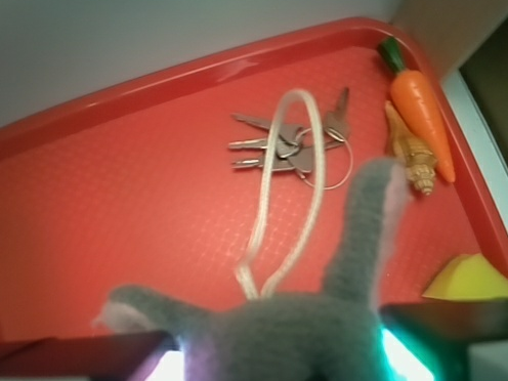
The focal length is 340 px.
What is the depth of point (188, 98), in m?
0.275
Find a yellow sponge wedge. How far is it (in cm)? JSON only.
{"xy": [469, 279], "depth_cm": 23.6}
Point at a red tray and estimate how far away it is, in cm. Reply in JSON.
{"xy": [112, 188], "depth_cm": 26.2}
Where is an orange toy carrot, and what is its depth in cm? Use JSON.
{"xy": [412, 92], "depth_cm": 26.1}
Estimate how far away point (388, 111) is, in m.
0.277
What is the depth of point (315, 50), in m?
0.281
